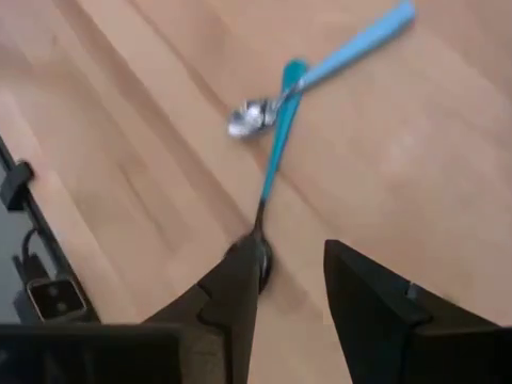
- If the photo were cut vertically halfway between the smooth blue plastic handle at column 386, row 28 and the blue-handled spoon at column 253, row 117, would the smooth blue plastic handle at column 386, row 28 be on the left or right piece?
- right
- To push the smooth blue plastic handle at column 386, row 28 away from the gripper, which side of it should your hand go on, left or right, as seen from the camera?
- left
